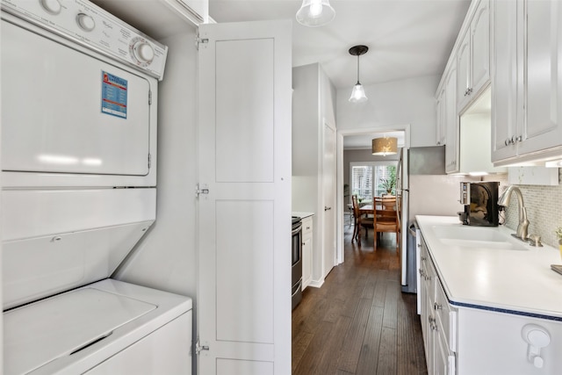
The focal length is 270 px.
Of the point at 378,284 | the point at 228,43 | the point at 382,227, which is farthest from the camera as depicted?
the point at 382,227

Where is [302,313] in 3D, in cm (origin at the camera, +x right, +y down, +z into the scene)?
(21, 121, 261)

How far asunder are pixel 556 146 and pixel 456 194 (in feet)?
7.40

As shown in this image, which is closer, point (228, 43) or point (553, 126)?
point (553, 126)

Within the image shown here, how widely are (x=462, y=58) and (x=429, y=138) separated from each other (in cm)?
162

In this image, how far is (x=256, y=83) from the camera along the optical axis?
1350mm

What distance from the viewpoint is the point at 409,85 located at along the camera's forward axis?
3.57 meters

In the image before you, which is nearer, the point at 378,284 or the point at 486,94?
the point at 486,94

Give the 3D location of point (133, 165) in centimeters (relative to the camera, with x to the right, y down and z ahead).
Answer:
(-72, -11, 132)

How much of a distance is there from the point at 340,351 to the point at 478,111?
6.64ft

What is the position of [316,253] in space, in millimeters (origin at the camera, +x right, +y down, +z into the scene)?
(430, 797, 3287)

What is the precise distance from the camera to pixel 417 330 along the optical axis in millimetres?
2266

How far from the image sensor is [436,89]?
3.41 metres

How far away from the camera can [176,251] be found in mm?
1471

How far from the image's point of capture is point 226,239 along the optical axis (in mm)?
1384

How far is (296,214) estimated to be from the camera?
302 cm

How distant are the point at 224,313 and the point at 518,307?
119 cm

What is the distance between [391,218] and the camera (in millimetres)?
5062

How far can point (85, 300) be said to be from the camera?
1256 mm

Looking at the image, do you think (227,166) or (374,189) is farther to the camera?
(374,189)

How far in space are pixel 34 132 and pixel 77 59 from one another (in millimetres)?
346

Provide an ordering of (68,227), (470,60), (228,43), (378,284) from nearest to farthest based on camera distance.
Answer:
(68,227) → (228,43) → (470,60) → (378,284)

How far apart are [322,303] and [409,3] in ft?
9.05
